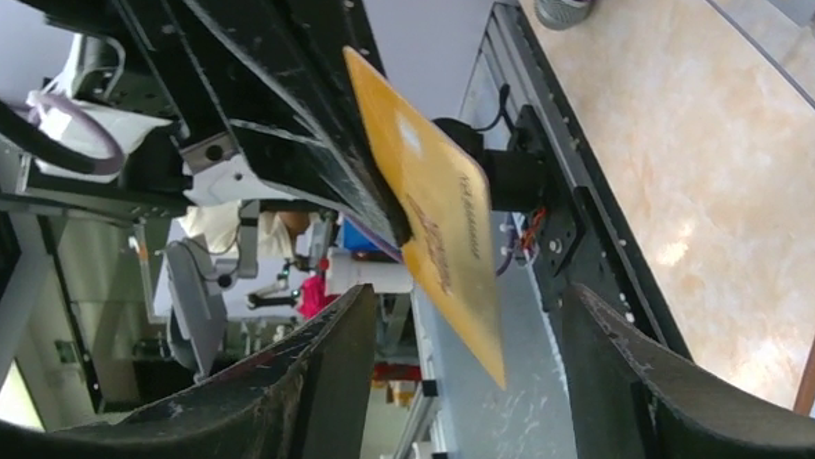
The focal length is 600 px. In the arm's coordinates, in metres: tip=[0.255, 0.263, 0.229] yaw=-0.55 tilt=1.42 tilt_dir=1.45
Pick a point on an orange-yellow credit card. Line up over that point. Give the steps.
Orange-yellow credit card: at (434, 174)
Where the gripper would land: (469, 295)
Error right in the picture ~ 0.021 m (measured parallel to the ground, though from here the point appears left of the landing spot)
Error up in the picture ~ 0.023 m
Picture right, in the arm's axes = (cos(yaw), sin(yaw)) = (cos(-0.55), sin(-0.55)) = (0.853, -0.523)
Picture up, in the arm's axes = (-sin(yaw), cos(yaw)) = (0.523, 0.853)
Move = error right * picture right + error up * picture up = 0.021 * (0.853, -0.523) + 0.023 * (0.523, 0.853) = (0.030, 0.009) m
New position = tip + move = (0.255, 0.263) + (0.030, 0.009) = (0.285, 0.272) m
Length of the move = sqrt(0.030**2 + 0.009**2) = 0.031 m
Lined up before moving (within 0.02 m)? 0.031 >= 0.02, so no
